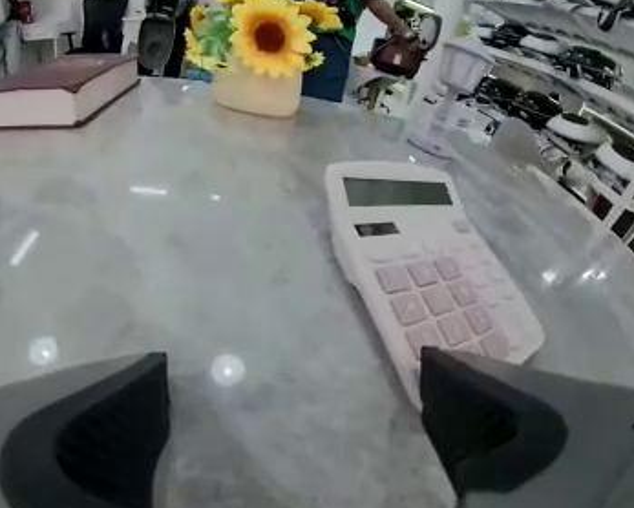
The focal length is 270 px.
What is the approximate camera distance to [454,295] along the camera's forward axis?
0.146m

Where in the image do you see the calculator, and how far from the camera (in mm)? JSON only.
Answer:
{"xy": [428, 269], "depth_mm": 152}

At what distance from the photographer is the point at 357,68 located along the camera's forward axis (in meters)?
1.479

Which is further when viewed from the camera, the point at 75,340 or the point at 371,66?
the point at 371,66

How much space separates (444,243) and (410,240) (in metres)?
0.029

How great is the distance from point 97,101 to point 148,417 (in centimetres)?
33.8

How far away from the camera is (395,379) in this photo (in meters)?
0.124

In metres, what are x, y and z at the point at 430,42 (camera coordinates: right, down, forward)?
(0.770, -1.356, 1.443)

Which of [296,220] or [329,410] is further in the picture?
[296,220]

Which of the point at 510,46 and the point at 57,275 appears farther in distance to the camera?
the point at 510,46

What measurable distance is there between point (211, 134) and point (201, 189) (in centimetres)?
10.7

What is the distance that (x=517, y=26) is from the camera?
134.7cm

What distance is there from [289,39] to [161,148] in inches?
7.51

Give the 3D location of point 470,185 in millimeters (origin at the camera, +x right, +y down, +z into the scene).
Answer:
(209, -89, 343)

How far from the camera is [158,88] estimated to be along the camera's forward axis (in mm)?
338

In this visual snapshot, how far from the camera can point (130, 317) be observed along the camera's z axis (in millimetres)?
108

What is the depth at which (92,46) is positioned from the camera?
181.9 cm

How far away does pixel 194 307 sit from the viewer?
0.122 m

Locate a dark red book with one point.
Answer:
[52, 88]
